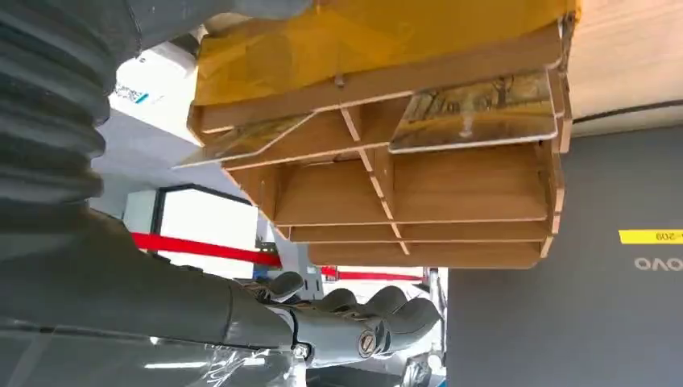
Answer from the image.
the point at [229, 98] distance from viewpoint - 0.205 metres
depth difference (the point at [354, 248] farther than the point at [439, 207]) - 0.064 metres
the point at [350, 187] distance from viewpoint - 0.274 metres
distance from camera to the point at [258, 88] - 0.198 metres
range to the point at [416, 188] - 0.254 metres
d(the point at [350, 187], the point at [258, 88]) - 0.109 metres
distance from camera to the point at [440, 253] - 0.278 metres
